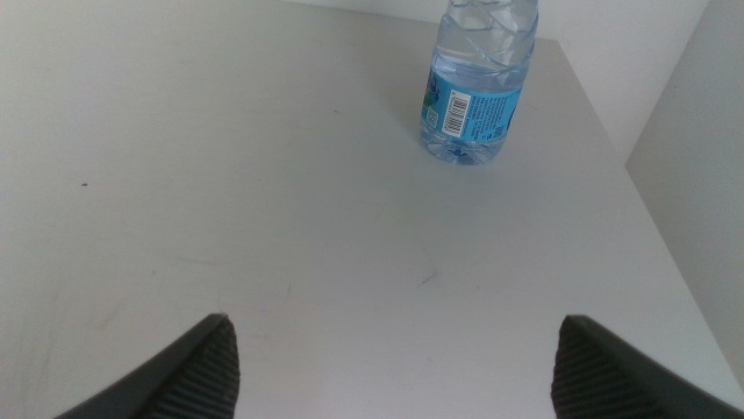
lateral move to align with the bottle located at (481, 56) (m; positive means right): 0.06
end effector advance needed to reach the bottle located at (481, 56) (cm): 25
